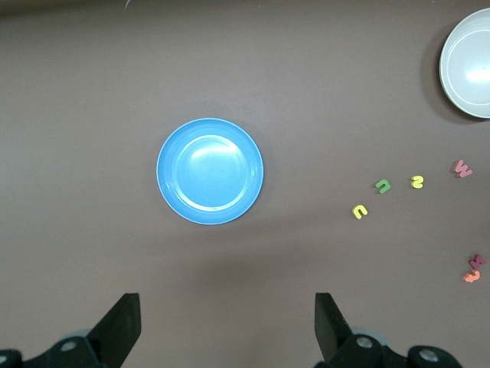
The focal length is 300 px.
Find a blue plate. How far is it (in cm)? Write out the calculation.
Pixel: (210, 166)
Edges: (156, 171), (262, 171)
Size in the image = 262 − 156 = 106 px
Actual size ≈ 19.7 cm
Depth = focal length × actual size / size in the image = 300 × 19.7 / 106 = 55.8 cm
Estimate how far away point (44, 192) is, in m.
0.566
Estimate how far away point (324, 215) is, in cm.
58.4
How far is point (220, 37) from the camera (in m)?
0.552
